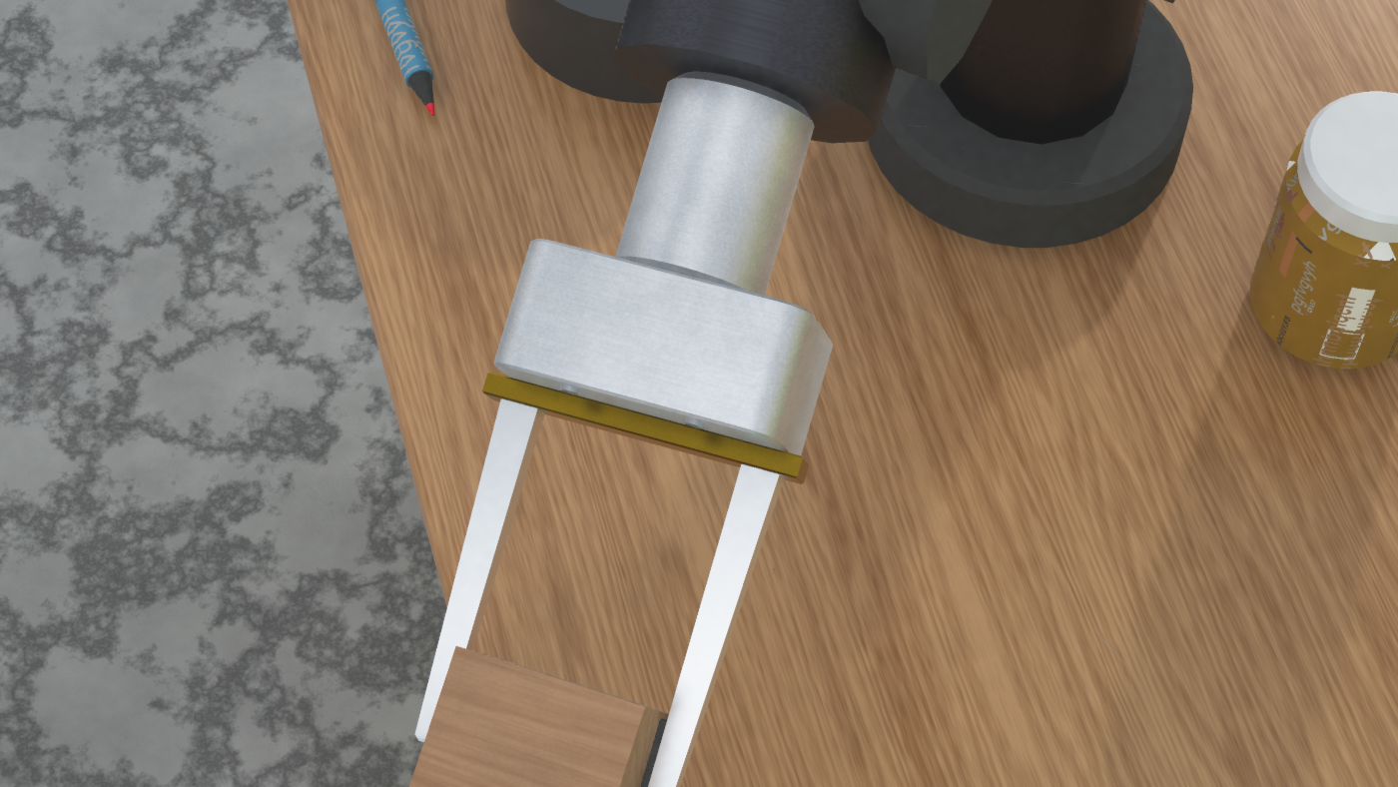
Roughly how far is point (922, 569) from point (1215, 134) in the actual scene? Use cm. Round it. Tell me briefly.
approx 24 cm
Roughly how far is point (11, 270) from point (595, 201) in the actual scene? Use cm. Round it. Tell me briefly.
approx 88 cm
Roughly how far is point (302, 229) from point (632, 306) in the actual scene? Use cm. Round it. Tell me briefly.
approx 118 cm
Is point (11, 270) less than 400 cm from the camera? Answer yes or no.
Yes.
